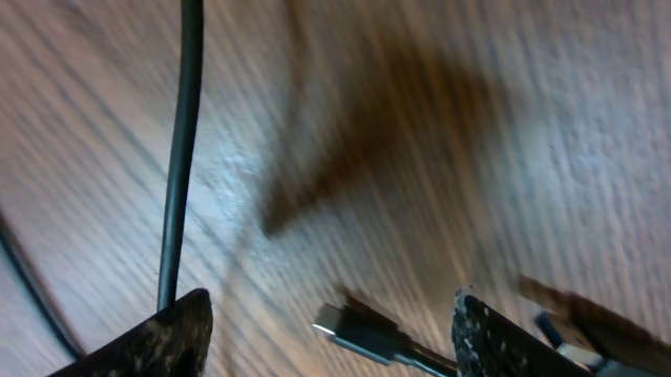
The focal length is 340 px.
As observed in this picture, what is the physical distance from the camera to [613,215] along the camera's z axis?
0.088m

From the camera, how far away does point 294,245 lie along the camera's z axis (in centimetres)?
11.0

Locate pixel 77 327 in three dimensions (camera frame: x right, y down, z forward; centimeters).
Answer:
(-11.4, 6.2, 15.1)

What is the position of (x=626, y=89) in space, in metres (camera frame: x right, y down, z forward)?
(0.065, -0.022, 0.076)

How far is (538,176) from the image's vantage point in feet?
0.286

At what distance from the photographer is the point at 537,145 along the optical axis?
0.276 feet

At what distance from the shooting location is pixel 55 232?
5.03 inches

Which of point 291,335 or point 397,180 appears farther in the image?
point 291,335

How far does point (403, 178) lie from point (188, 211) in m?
0.070

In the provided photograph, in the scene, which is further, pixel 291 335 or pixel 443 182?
pixel 291 335

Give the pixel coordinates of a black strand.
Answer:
(181, 156)

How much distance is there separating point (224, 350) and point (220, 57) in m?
0.113

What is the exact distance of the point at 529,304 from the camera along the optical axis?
10.4cm

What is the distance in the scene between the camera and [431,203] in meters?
0.096

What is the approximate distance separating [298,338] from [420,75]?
10.1 cm

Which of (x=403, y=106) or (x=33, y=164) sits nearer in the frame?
(x=403, y=106)

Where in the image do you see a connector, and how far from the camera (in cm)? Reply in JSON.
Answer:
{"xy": [362, 334], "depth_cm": 11.2}

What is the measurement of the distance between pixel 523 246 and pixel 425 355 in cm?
5.3

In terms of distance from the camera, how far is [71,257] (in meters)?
0.132
